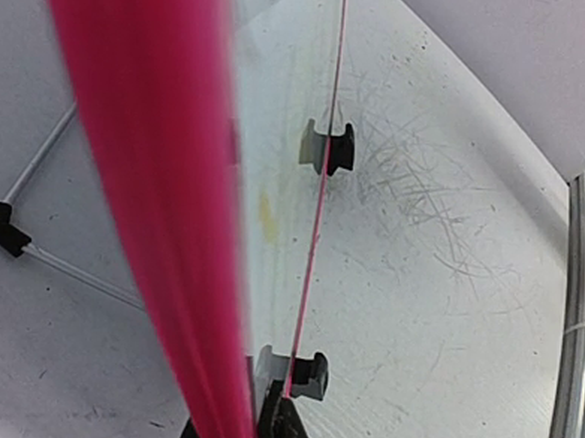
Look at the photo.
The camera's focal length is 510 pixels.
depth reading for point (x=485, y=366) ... 0.347m.
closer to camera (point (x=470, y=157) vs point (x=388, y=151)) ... Point (x=388, y=151).
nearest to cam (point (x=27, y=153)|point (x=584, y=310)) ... Point (x=27, y=153).
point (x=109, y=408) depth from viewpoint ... 0.192m.
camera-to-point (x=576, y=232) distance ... 0.563m.
